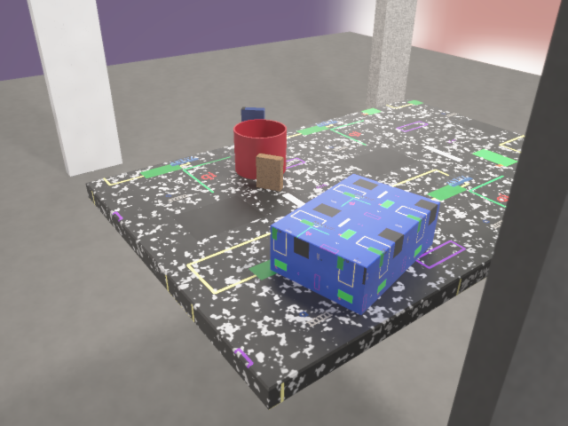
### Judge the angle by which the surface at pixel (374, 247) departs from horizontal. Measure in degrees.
0 deg.

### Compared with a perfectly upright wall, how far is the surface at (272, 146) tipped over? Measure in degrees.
0 deg.

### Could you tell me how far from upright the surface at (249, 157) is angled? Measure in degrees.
0 deg.

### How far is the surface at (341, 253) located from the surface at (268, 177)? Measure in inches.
11.4 inches.

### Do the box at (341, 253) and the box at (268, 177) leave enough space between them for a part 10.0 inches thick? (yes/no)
No.

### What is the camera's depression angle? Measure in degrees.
30 deg.

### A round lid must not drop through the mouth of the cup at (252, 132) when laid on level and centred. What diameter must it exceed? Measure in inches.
3.3 inches.

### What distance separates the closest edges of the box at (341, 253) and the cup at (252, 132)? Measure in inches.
6.4 inches.

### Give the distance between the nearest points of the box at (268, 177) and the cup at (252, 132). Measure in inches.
0.6 inches.

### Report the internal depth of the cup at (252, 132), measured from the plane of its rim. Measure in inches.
2.8 inches.

